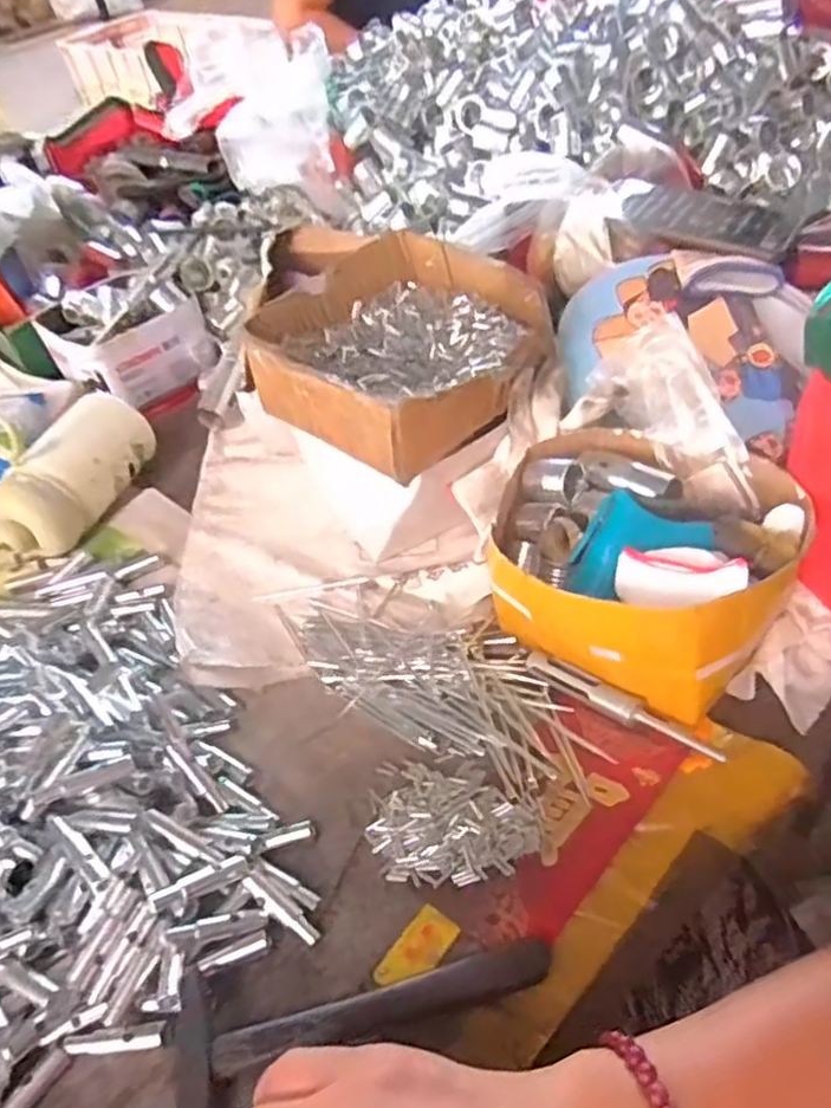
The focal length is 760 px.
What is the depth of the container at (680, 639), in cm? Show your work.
Edge pixels: (508, 482), (775, 620)
Physical size across the line of sight ≈ 18.7 cm
Size in the image = √((775 - 508)² + (620 - 482)²) = 301 px
Depth = focal length · physical size / size in the image = 760 · 18.7 / 301 = 47.2 cm
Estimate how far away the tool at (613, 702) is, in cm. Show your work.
Edge pixels: (525, 660), (724, 759)
Physical size across the line of sight ≈ 13.5 cm
Size in the image = √((724 - 525)² + (759 - 660)²) = 222 px
Depth = focal length · physical size / size in the image = 760 · 13.5 / 222 = 46.2 cm
